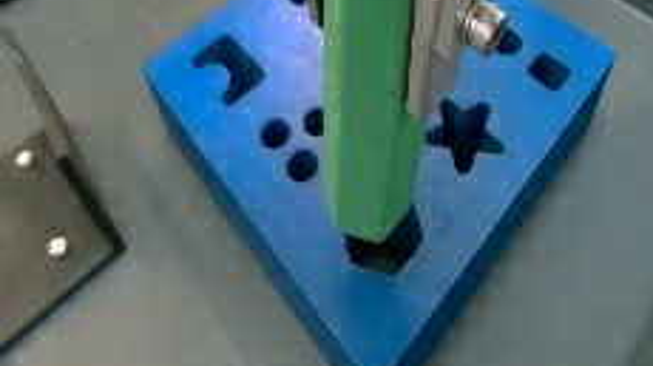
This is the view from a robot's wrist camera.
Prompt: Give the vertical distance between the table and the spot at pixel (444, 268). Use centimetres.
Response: Its height is 5.0 cm.

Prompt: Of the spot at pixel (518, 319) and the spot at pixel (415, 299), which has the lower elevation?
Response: It's the spot at pixel (518, 319).

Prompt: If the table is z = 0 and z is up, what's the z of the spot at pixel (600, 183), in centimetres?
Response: Its height is 0.0 cm.

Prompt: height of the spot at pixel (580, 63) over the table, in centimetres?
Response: Its height is 5.0 cm.

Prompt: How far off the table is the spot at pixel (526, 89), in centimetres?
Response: It's 5.0 cm up.

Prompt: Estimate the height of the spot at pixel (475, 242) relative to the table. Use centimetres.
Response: It's 5.0 cm up.

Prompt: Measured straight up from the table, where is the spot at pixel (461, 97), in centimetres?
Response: Its height is 5.0 cm.

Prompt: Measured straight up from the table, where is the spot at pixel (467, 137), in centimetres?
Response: It's 3.1 cm up.

